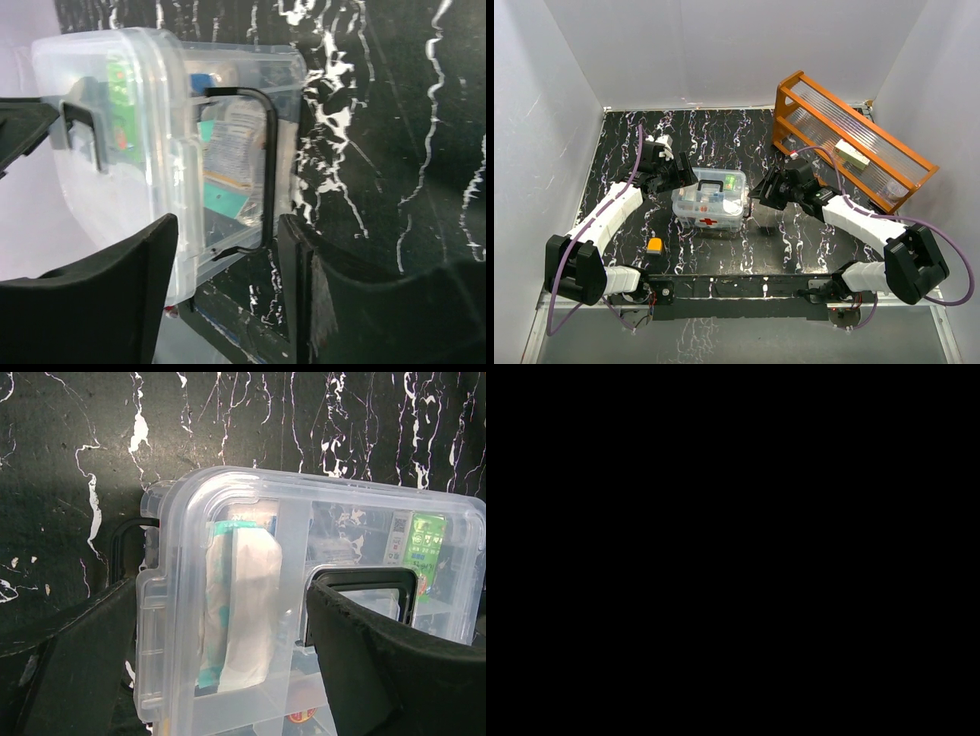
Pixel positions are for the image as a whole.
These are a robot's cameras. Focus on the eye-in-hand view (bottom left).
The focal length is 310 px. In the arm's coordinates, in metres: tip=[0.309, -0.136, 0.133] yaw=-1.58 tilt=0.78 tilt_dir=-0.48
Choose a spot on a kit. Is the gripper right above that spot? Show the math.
Kit: at (310, 560)
Spot straight below the gripper: (219, 585)
Gap right in the picture ≈ 0.046 m
Gap up in the picture ≈ 0.010 m
Picture right, in the arm's axes = (cos(yaw), sin(yaw)) = (cos(-1.58), sin(-1.58)) = (-0.009, -1.000)
Picture up, in the arm's axes = (-sin(yaw), cos(yaw)) = (1.000, -0.009)
Move = gap right × picture right + gap up × picture up = 0.046 × (-0.009, -1.000) + 0.010 × (1.000, -0.009) = (0.010, -0.046) m
Target = tip + move = (0.309, -0.136) + (0.010, -0.046) = (0.319, -0.182) m
Length of the move = √(0.010² + (-0.046)²) = 0.047 m
Lined up (within 0.02 m)? 0.047 ≥ 0.02, so no
